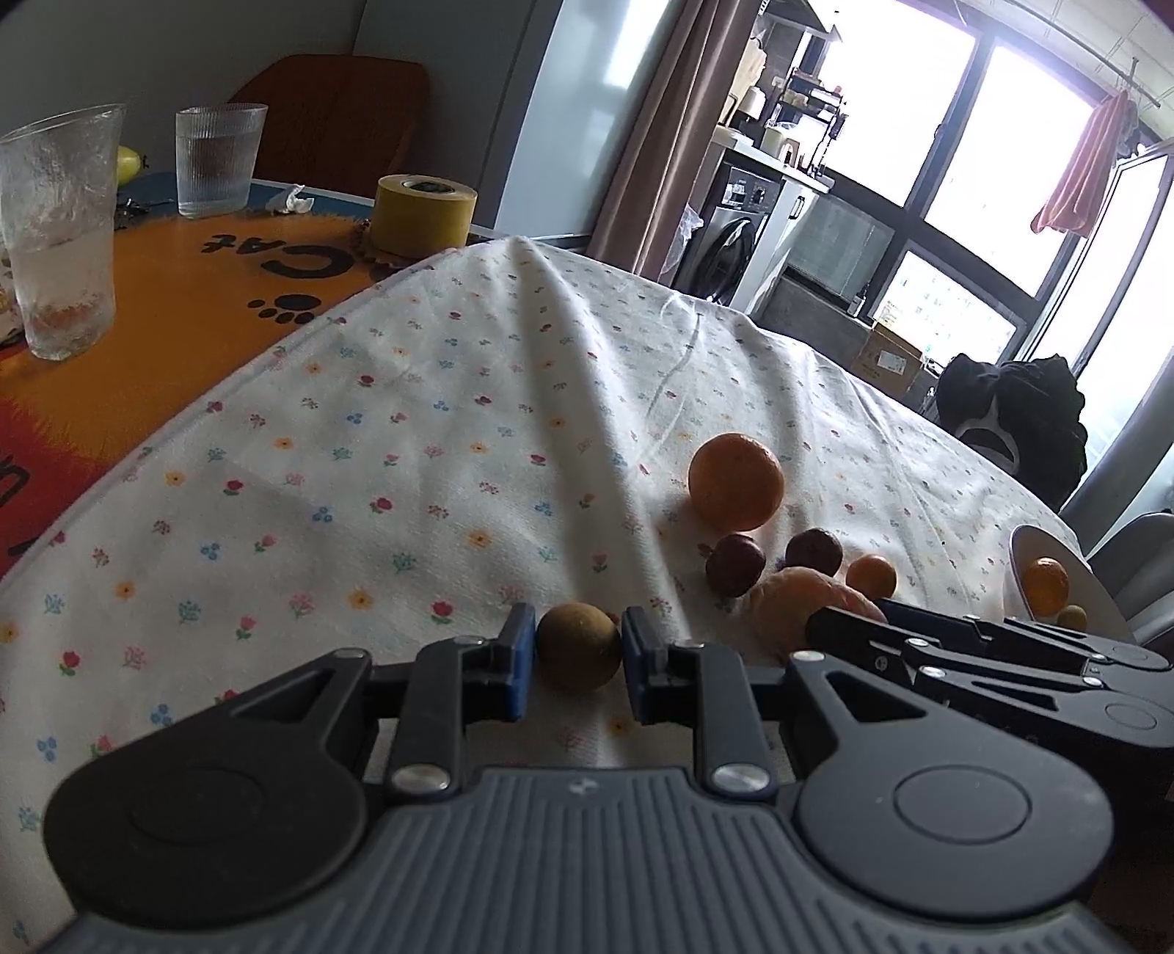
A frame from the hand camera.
**Wedging a spacer between the yellow tape roll and the small orange fruit located at column 735, row 475, should it be placed just right or left of the small orange fruit located at column 735, row 475 in the image?**
left

**Coming at the small orange fruit located at column 735, row 475 from the side opposite the yellow tape roll: is that the left or right in the camera image?**
right

**By the rule that equal-sized things look smaller with distance, which of two equal-sized objects at these positions would seem smallest, the small orange fruit located at column 735, row 475 or the small brown round fruit located at column 577, row 641?**
the small orange fruit

**If this photo were flipped upside down, would the small orange fruit located at column 735, row 475 appear below the yellow tape roll?**
no

**If you were aiming the camera, would you swing it left or right to put the white bowl located at column 1029, row 541 dead centre?**
right

